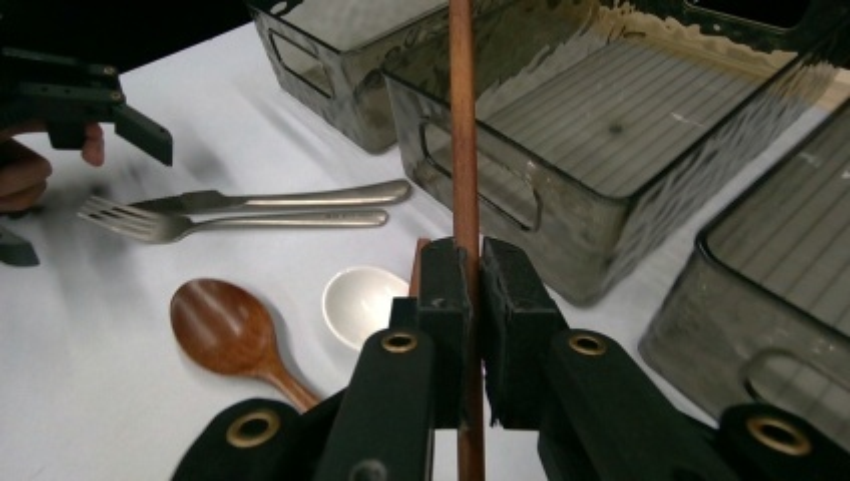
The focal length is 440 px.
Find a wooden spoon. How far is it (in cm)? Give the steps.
Location: (223, 325)
Opposite edges: (234, 374), (264, 308)
Span in the image = sqrt((264 - 234)^2 + (374 - 308)^2) = 72 px
Real span ≈ 3.4 cm
Depth = focal length * real span / span in the image = 440 * 3.4 / 72 = 20.8 cm
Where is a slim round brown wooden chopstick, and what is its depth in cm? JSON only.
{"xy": [464, 161], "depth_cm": 11.1}
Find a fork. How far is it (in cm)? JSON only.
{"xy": [151, 227], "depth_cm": 28.7}
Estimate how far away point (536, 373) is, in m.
0.07
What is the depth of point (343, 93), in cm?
28.4
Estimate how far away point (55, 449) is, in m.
0.20
